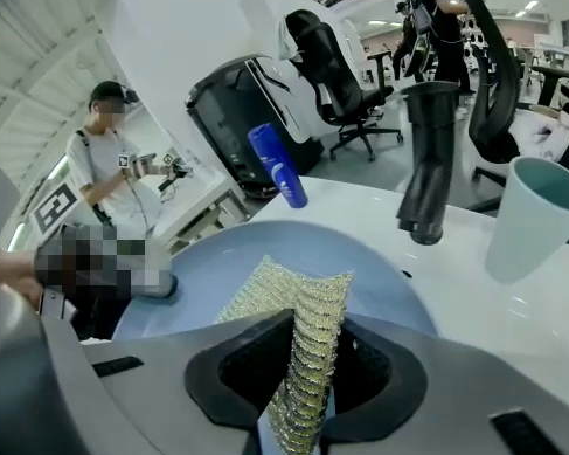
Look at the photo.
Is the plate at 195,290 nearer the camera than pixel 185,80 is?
Yes
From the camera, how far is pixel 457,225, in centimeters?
About 17.3 centimeters.
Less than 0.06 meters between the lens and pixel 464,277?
No
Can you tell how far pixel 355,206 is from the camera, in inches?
Approximately 11.9 inches.
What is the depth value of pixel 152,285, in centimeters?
13.7 centimeters or so.
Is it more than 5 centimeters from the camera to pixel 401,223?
Yes
